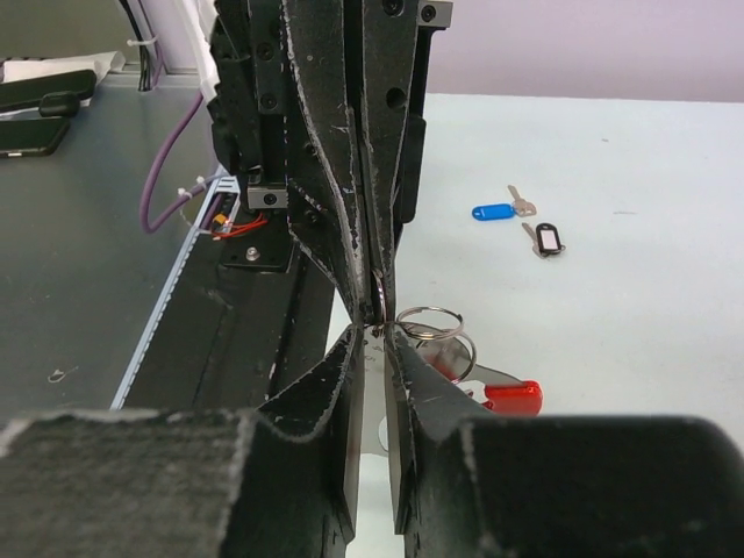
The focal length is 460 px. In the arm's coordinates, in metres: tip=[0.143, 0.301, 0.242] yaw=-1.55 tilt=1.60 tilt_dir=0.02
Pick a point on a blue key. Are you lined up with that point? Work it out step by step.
Blue key: at (494, 212)
Where the gripper would land if it went straight down: (373, 333)
Error right in the picture ≈ 0.132 m
Error up in the picture ≈ 0.304 m
Picture right, in the arm's axes = (cos(yaw), sin(yaw)) = (cos(-1.55), sin(-1.55)) = (0.021, -1.000)
Picture up, in the arm's axes = (-sin(yaw), cos(yaw)) = (1.000, 0.021)
Move = error right × picture right + error up × picture up = 0.132 × (0.021, -1.000) + 0.304 × (1.000, 0.021) = (0.307, -0.126) m
New position = tip + move = (0.143, 0.301) + (0.307, -0.126) = (0.450, 0.175) m
Length of the move = √(0.307² + (-0.126)²) = 0.332 m
Lined up (within 0.02 m)? 0.332 ≥ 0.02, so no
